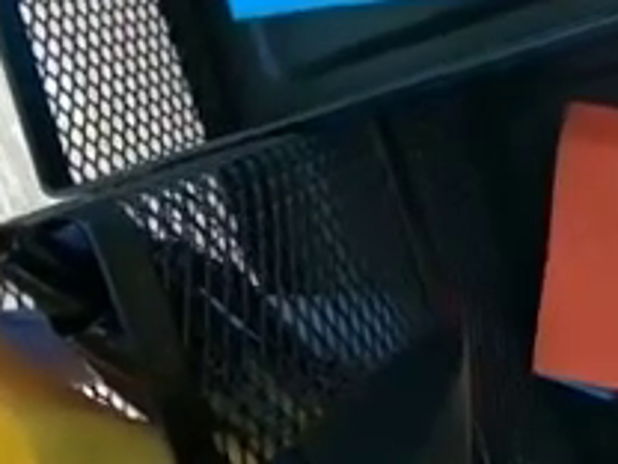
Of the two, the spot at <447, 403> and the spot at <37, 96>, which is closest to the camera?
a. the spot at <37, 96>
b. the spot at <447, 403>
b
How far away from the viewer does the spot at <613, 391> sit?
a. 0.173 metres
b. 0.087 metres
a
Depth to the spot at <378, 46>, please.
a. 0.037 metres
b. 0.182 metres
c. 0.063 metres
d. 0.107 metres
b
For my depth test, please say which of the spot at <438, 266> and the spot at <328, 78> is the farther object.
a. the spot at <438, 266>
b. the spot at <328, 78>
b
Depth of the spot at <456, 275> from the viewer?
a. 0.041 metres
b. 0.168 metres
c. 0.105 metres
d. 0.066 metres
b
